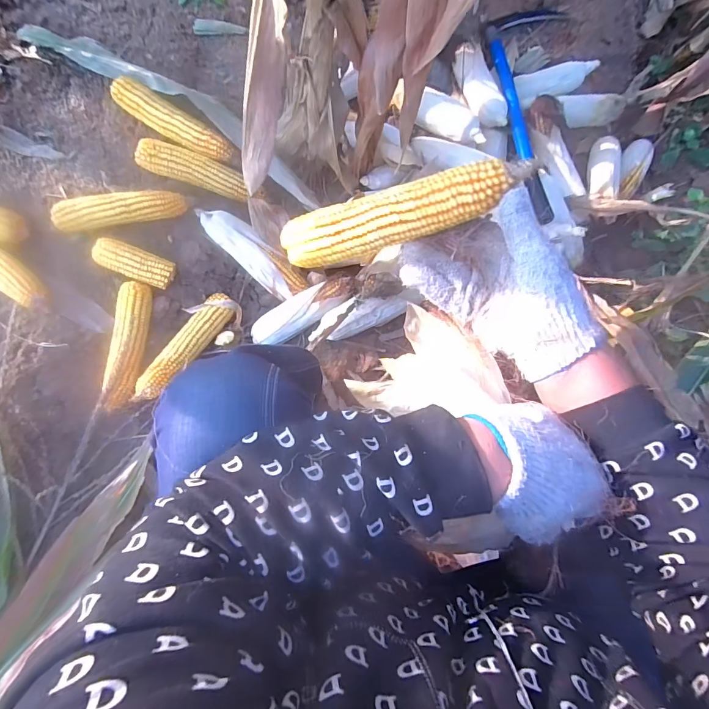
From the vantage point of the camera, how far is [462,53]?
2.621ft

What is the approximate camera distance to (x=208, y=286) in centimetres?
77.5

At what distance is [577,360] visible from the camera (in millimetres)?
317

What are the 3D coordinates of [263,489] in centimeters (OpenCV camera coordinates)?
(-5.5, 8.2, 24.0)

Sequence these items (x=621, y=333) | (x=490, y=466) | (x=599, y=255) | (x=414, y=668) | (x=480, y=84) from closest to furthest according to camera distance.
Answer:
(x=414, y=668) → (x=490, y=466) → (x=621, y=333) → (x=480, y=84) → (x=599, y=255)

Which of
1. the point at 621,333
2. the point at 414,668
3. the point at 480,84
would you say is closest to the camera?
the point at 414,668

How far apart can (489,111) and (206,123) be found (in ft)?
1.780

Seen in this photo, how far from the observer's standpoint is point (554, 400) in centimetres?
33.8

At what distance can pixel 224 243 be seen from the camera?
2.377ft

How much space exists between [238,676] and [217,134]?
2.596ft

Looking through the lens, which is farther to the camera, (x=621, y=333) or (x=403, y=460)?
(x=621, y=333)

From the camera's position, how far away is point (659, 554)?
0.287 metres

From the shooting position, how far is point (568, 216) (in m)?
0.784

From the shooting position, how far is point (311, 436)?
272mm

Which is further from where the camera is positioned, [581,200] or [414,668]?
[581,200]

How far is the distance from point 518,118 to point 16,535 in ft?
3.836

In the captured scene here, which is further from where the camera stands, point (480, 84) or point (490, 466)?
point (480, 84)

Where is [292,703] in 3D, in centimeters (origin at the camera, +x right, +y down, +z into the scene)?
(-2.8, 15.6, 17.7)

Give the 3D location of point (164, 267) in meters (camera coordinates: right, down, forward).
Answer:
(-0.339, -0.155, 0.703)

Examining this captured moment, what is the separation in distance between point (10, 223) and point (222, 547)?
31.38 inches

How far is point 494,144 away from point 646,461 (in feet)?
2.415

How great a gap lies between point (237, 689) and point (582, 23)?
125.8 cm

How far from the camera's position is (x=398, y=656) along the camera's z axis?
222 mm
